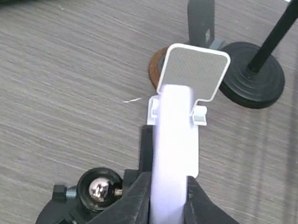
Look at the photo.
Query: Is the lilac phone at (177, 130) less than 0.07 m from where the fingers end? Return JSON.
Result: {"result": true}
